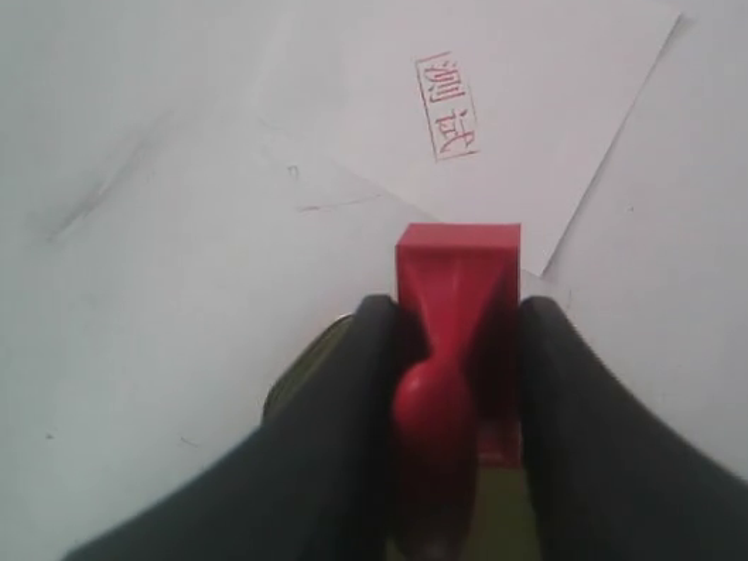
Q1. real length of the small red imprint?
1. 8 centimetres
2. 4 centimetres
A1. 2

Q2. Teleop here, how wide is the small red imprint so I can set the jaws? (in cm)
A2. 2 centimetres

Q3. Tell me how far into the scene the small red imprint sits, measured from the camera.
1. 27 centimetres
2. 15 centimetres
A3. 1

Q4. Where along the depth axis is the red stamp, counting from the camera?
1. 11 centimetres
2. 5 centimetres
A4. 1

